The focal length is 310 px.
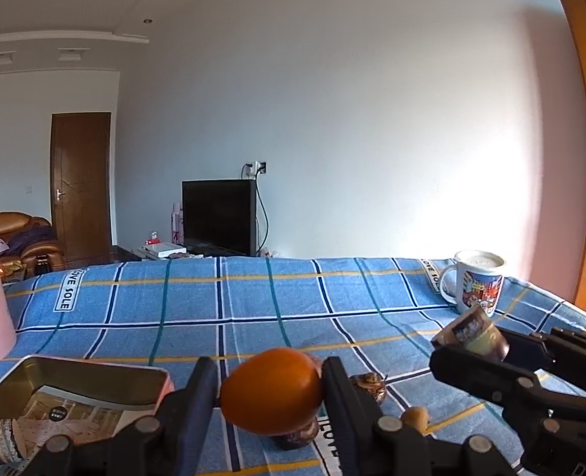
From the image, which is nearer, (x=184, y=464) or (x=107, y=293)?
(x=184, y=464)

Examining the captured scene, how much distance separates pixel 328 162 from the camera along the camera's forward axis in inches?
60.26

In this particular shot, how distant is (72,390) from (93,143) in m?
4.45

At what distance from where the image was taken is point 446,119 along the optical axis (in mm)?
1108

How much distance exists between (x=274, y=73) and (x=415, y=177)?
3.444ft

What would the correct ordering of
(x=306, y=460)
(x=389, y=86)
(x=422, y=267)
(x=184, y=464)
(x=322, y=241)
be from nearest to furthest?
(x=184, y=464), (x=306, y=460), (x=422, y=267), (x=389, y=86), (x=322, y=241)

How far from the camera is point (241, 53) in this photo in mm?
1862

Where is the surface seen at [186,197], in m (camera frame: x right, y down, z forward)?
(-0.756, -0.304, 2.131)

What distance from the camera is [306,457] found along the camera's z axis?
179 millimetres

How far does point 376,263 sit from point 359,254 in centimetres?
95.3

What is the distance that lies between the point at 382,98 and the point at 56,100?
13.379 ft

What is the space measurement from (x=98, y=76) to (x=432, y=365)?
4.88 meters

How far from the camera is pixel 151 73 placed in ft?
9.26

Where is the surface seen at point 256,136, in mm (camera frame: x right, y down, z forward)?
(-212, -634, 1847)

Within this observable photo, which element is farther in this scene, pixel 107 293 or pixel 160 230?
pixel 160 230

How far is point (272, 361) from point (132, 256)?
3.90 metres

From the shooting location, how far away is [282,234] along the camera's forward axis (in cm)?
178.4

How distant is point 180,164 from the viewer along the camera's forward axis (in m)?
2.50

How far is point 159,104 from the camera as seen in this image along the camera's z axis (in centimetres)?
272.9

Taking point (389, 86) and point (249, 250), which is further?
point (249, 250)

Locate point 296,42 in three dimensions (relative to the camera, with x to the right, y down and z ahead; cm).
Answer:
(4.0, -113.7, 154.4)

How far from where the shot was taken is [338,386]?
9.3cm

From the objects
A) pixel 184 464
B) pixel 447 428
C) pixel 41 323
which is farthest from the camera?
pixel 41 323
